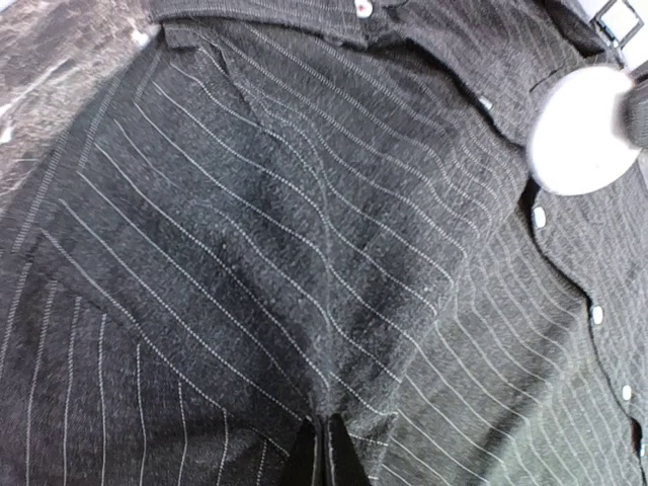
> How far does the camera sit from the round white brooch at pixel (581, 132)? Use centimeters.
7.1
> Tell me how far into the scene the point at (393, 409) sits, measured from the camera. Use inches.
4.9
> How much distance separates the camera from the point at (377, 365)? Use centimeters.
11.8
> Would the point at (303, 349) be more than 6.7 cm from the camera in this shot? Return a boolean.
true
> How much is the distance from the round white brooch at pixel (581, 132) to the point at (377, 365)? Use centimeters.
10.0
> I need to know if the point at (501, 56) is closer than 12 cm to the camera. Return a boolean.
false
